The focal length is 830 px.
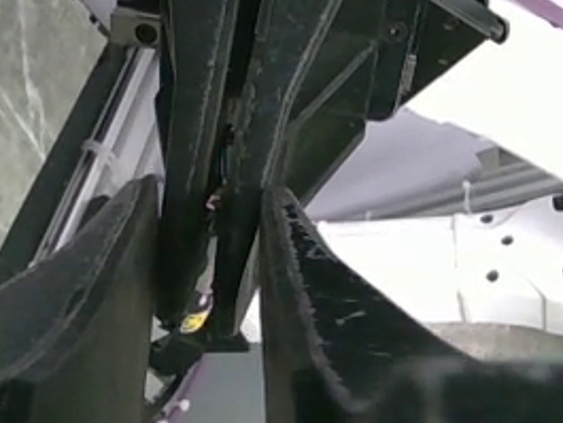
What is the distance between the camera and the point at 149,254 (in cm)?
14.1

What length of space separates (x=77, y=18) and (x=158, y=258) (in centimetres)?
57.1

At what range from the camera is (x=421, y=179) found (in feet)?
2.80

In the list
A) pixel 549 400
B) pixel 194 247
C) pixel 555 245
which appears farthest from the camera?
pixel 555 245

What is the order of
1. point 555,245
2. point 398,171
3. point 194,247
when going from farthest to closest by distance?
point 398,171
point 555,245
point 194,247

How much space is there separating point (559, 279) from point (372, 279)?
9.9 cm

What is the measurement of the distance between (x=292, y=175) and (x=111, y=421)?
0.09m

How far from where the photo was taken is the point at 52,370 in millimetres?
74

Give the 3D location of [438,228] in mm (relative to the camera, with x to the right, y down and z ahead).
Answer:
(89, 9, 485)

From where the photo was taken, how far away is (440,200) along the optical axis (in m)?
0.85

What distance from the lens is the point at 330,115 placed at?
0.20 m

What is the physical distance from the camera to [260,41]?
152 mm

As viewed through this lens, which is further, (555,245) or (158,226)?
(555,245)

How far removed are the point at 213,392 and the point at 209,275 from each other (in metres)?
0.57

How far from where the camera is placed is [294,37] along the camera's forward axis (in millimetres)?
152

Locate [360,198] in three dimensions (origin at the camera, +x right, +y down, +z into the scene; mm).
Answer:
(82, -15, 884)

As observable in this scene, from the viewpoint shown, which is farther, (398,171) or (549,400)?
(398,171)

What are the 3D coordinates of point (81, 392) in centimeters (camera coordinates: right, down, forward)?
(-2.1, 1.9, 8.9)

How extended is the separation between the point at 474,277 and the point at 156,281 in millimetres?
340

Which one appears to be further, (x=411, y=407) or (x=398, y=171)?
(x=398, y=171)

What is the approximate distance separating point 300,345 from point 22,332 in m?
0.03

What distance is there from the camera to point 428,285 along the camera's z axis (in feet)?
1.54

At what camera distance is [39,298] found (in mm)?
92
